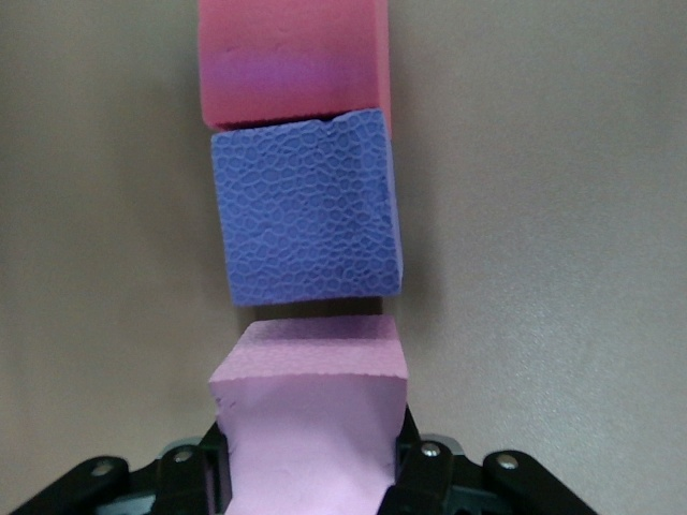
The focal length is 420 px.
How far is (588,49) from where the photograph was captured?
0.168 m

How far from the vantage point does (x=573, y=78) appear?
0.170 metres

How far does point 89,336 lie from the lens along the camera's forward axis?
0.225 m

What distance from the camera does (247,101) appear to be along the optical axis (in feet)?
0.431

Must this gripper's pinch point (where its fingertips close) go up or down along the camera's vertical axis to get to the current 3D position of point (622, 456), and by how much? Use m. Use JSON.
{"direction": "down", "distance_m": 0.028}

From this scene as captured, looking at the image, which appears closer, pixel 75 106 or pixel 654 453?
pixel 654 453

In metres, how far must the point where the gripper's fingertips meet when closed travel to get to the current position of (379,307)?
0.055

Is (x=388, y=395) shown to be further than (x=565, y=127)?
No

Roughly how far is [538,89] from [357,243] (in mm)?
109

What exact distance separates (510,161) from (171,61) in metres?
0.166

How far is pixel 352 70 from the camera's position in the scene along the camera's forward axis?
0.412 feet

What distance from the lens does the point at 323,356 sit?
13.6 centimetres

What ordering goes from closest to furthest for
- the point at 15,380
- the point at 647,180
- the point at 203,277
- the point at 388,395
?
the point at 388,395, the point at 647,180, the point at 203,277, the point at 15,380

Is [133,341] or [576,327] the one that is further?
[133,341]

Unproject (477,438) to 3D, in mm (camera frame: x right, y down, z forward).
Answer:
(62, 84, 194)

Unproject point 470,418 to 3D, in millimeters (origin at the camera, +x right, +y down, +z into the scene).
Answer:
(58, 75, 194)

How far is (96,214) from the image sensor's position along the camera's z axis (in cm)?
21.6

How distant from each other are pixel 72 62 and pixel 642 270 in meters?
0.286

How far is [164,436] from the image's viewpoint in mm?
224

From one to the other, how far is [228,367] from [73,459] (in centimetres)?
17.9

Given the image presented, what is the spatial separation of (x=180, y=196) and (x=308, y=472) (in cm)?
14.2

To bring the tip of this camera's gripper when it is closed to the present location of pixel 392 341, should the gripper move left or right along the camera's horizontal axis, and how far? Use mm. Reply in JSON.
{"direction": "right", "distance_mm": 27}

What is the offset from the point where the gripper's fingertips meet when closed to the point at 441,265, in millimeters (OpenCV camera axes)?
(54, -57, 24)

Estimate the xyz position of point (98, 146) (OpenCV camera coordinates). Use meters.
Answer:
(-0.127, -0.058, 0.211)

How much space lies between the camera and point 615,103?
16.8 centimetres

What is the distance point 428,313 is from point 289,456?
9.1 cm

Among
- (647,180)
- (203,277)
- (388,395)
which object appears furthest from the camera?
(203,277)
